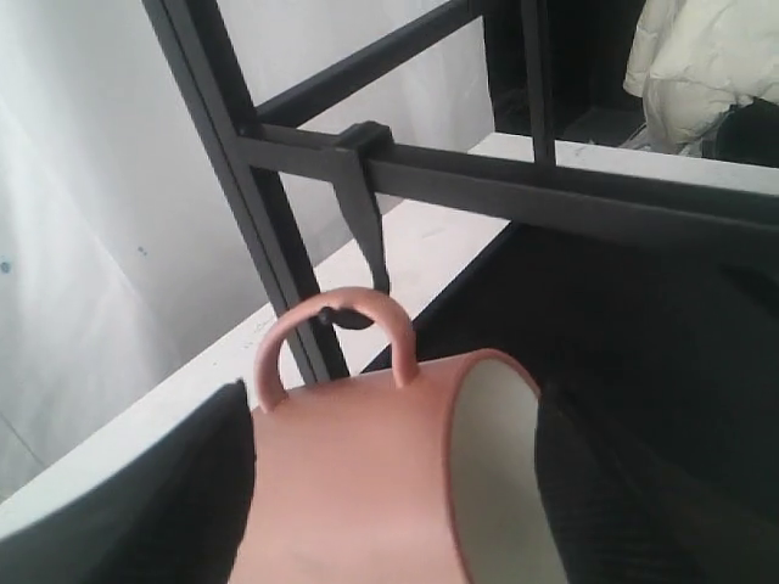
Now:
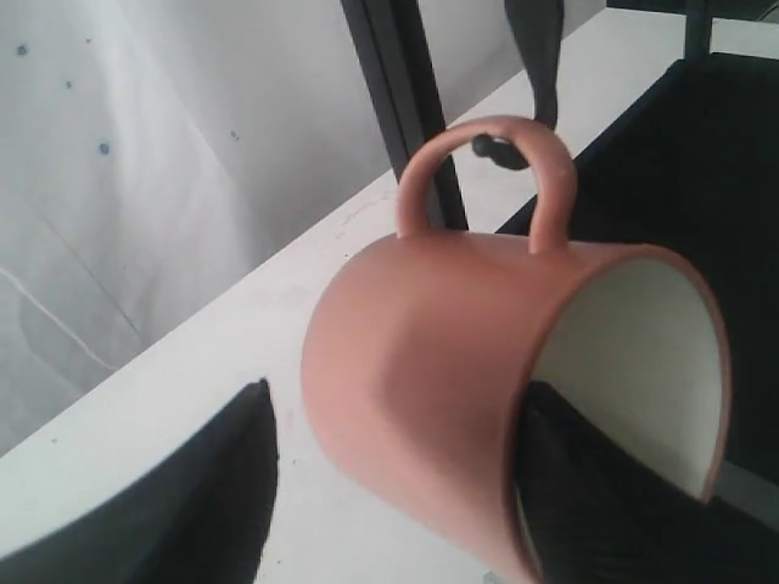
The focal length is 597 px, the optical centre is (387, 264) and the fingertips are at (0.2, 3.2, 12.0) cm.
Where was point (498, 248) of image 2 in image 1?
[367, 389]
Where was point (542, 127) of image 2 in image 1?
[379, 294]
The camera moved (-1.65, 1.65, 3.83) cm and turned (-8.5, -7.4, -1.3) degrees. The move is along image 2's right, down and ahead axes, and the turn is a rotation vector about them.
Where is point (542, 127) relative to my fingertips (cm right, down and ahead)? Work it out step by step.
Same point in image 1: (379, 294)
Lens distortion: small
With the camera's turn undone = (379, 294) rotated by (8.5, 7.4, 1.3) degrees = (457, 206)
Parallax in x = 457 - 542 = -85 px
Pixels from centre = 457 - 387 = 70 px
Depth = (focal length · move right - pixels from centre · move ahead) / parallax = (597 · (-1.65) - 70 · 3.83) / (-85) = (-985.05 - 268.1) / (-85) = -1253.15 / (-85) = 14.7 cm
Right of the camera = (x - centre x) · depth / focal length = (542 - 387) · 14.7 / 597 = 3.8 cm
Down from the camera = (y - centre y) · depth / focal length = (127 - 264) · 14.7 / 597 = -3.4 cm
Offset = (right, down, depth) - fingertips = (3.8, -3.4, 14.7) - (0.2, 3.2, 12.0) = (3.6, -6.6, 2.7) cm
Between the fingers? no
